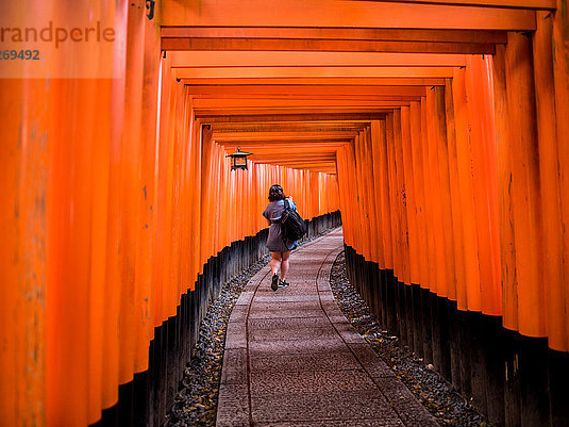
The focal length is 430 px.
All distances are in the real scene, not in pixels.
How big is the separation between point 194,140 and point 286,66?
5.92 ft

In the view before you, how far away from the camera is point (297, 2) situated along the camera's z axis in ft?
8.22

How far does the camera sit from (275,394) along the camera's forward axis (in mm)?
3706

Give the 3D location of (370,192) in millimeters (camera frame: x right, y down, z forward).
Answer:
(1306, -322, 6488)

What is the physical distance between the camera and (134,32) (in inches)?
82.2

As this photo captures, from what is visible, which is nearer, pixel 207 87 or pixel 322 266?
pixel 207 87

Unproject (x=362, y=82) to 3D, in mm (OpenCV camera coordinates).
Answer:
(715, -1205, 3944)

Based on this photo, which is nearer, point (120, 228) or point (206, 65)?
point (120, 228)

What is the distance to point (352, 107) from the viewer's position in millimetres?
5021

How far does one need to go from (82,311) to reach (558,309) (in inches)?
96.0

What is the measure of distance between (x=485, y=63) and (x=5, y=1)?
3.00m

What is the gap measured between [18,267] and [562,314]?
264 centimetres

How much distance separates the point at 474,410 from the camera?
3.46 meters

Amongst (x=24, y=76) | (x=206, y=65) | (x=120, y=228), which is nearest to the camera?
(x=24, y=76)

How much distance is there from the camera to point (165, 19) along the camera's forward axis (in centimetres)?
249

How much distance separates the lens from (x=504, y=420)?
3.09m

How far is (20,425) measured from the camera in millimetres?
1304

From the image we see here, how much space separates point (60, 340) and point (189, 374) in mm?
3136

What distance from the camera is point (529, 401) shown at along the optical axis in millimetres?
2740

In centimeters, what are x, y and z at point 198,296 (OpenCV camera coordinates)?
(-114, 109, 562)

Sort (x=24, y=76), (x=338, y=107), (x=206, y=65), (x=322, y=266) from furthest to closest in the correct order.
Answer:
1. (x=322, y=266)
2. (x=338, y=107)
3. (x=206, y=65)
4. (x=24, y=76)

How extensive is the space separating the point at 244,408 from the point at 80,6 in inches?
120

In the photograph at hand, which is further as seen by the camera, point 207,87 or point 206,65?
point 207,87
